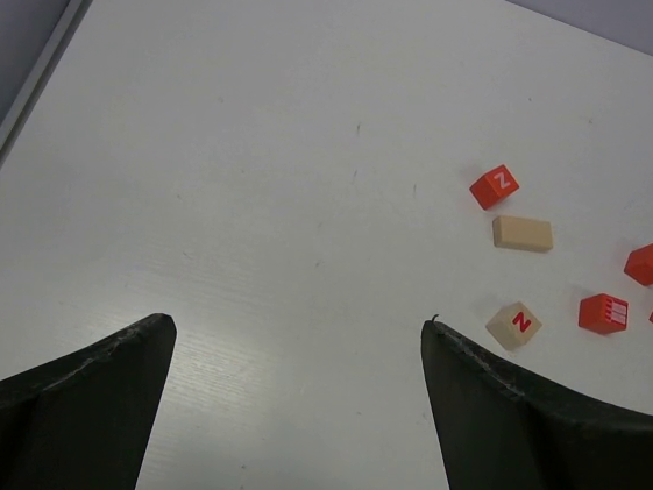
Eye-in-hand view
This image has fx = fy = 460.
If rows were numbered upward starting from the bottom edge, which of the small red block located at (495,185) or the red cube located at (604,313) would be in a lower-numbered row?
the red cube
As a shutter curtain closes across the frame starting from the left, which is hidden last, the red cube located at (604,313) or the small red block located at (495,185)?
the red cube
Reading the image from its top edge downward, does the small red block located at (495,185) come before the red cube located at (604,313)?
yes
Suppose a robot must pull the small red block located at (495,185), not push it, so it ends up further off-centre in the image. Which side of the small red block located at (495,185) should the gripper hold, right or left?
right
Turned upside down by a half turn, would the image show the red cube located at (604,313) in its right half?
no
